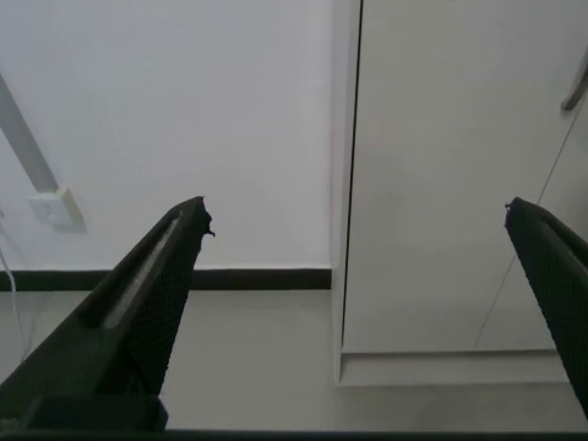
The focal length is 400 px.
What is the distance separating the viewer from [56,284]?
0.948 metres

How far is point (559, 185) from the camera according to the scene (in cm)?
45.1

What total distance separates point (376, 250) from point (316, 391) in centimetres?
39.6

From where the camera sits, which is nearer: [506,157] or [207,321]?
[506,157]

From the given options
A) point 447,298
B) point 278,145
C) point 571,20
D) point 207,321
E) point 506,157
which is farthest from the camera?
point 207,321

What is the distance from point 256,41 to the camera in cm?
61.7

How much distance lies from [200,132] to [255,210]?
0.185 m

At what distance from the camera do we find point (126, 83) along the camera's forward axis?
0.664m

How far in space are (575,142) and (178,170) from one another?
0.625m

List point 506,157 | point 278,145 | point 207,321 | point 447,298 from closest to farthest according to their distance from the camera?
point 506,157
point 447,298
point 278,145
point 207,321

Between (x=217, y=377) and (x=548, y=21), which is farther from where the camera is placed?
(x=217, y=377)

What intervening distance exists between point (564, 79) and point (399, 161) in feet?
0.582

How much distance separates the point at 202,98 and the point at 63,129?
0.251 metres

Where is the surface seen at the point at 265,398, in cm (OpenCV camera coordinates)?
(-5.4, 34.1, 77.1)

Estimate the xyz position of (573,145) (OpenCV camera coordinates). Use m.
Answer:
(0.309, -0.084, 0.417)

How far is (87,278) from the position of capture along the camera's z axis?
93.0cm

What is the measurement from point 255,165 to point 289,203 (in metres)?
0.105

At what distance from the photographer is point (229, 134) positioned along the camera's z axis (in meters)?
0.712

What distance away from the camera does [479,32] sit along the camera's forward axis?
348mm

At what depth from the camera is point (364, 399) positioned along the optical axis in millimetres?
760

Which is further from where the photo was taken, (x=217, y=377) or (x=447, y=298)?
(x=217, y=377)

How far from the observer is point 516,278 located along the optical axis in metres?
0.556

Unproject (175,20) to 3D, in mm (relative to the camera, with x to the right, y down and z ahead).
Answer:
(-172, -293, 604)
